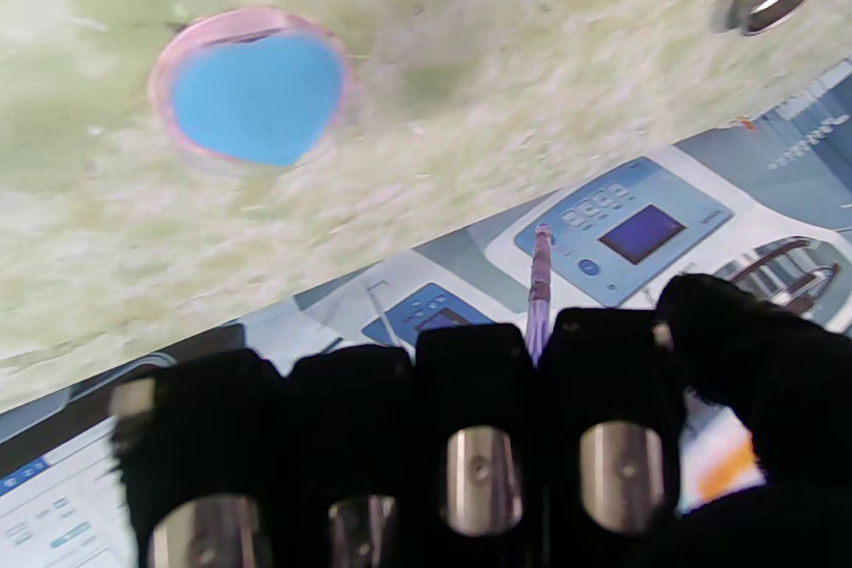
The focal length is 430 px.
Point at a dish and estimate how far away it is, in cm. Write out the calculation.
Position in the image: (248, 93)
Edges: (158, 57), (341, 113)
Apparent size = sqrt((341 - 158)^2 + (113 - 57)^2) = 191 px
Physical size: about 8.8 cm
Distance = focal length * physical size / apparent size = 430 * 8.8 / 191 = 19.8 cm
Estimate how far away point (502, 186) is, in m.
0.466
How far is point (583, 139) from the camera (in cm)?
46.8
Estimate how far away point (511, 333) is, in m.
0.074
